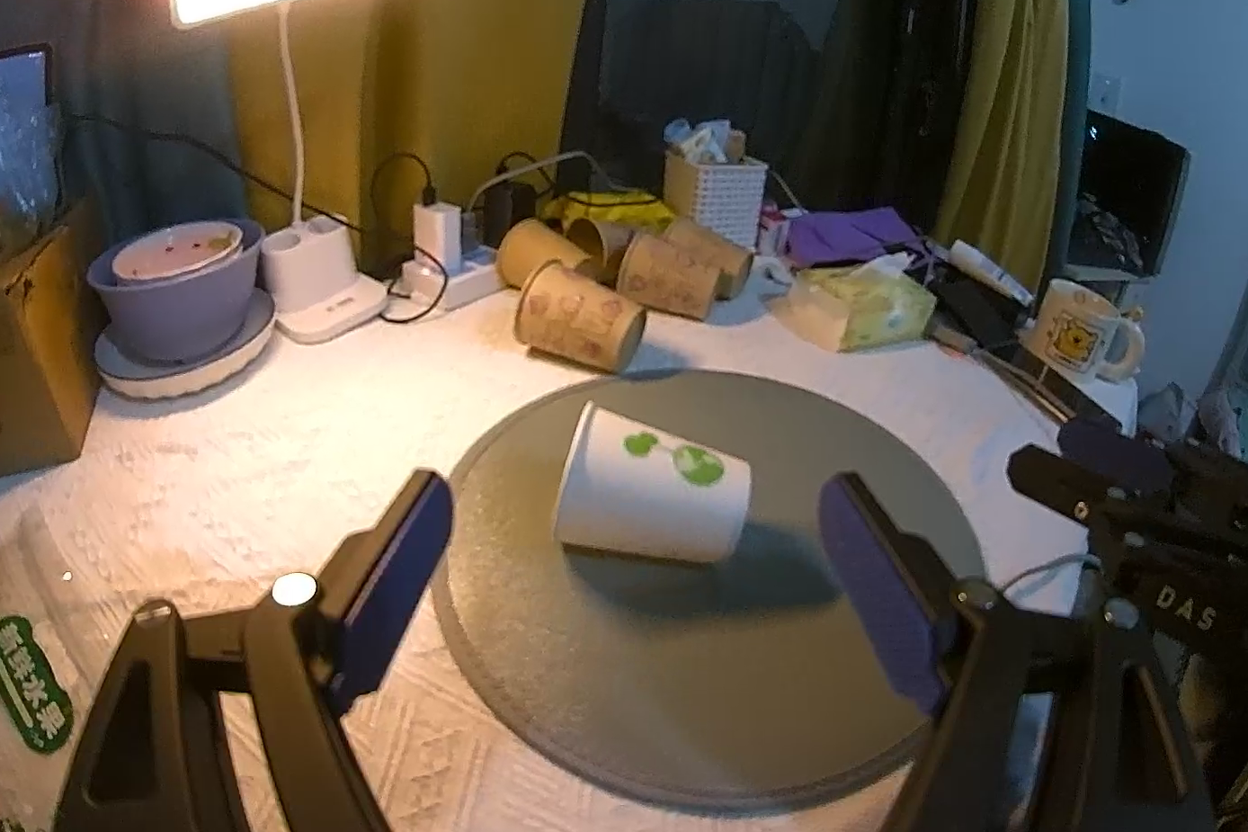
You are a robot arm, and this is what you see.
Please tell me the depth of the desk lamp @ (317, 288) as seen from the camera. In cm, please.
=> 43.1
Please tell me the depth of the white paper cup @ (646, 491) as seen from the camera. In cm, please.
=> 22.3
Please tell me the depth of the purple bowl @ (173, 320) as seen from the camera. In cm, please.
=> 29.6
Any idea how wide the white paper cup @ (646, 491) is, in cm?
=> 5.7
